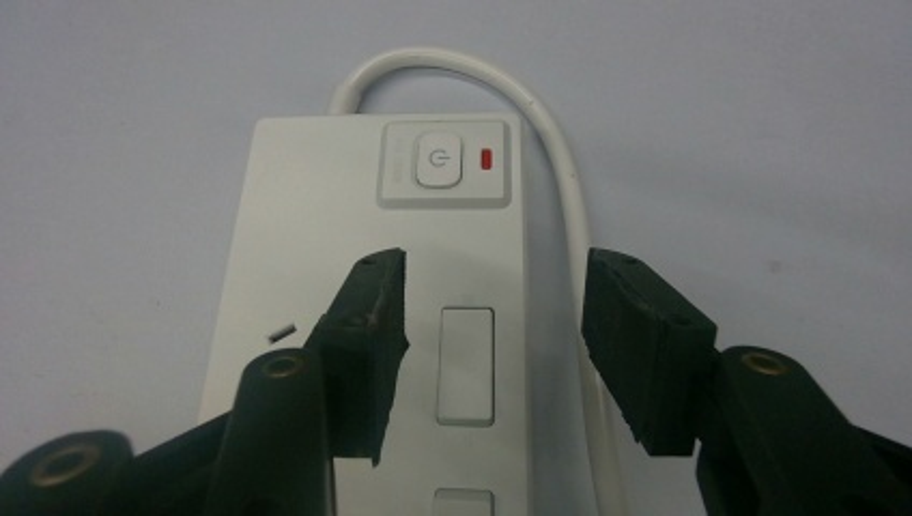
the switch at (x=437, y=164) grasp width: 0.5 in
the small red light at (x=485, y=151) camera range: 5.4 in
